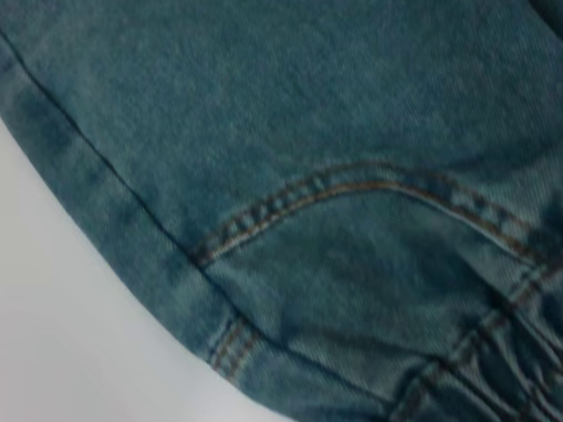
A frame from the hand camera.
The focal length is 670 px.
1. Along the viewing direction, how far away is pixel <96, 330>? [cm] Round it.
25 cm
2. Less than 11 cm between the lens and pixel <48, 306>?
no
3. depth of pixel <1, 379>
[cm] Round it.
26 cm
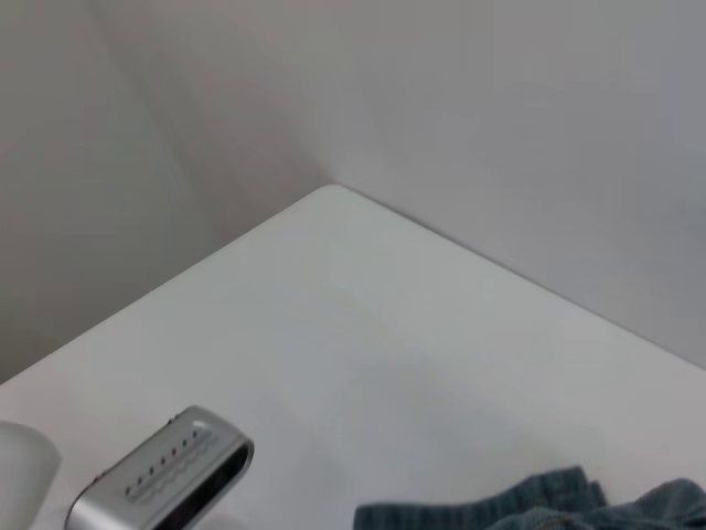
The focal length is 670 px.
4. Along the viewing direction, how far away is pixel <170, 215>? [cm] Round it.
144 cm
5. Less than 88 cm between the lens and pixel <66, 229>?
no
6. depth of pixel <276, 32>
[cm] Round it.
74 cm
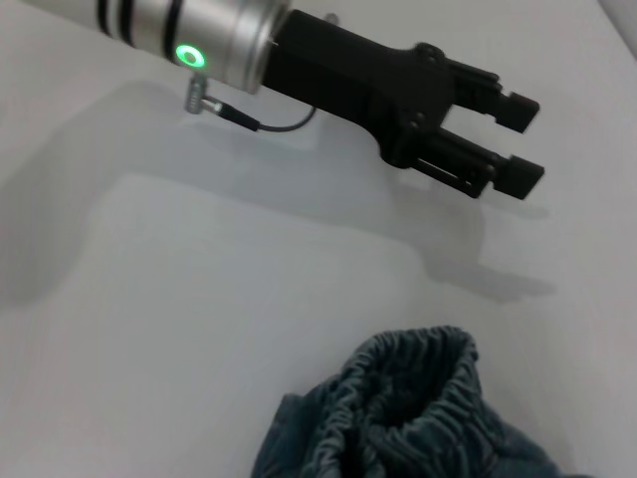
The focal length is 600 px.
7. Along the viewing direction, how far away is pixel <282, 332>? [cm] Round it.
36 cm
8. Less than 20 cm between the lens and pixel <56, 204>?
no
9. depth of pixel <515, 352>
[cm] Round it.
36 cm
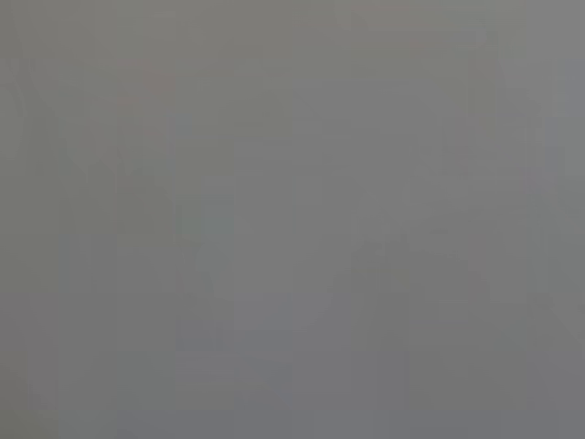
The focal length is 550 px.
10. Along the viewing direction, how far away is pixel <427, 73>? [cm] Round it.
19 cm
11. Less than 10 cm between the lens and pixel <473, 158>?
no
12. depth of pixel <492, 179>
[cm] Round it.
19 cm
